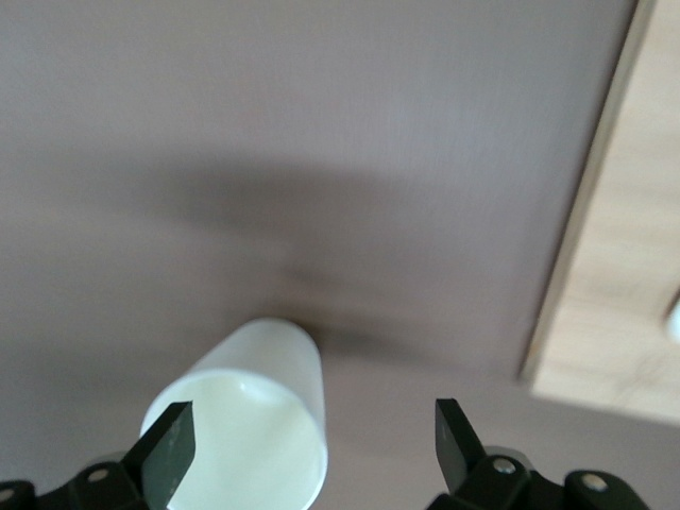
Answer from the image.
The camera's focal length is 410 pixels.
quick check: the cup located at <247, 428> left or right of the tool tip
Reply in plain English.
To line up with the cup located at <247, 428>, the gripper must shift left.

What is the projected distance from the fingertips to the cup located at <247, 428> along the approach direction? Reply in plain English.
The approach depth from the fingertips to the cup located at <247, 428> is about 51 mm.

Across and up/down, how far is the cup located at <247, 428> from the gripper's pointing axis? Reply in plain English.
The alignment correction needed for the cup located at <247, 428> in the gripper frame is 40 mm to the left and 38 mm down.

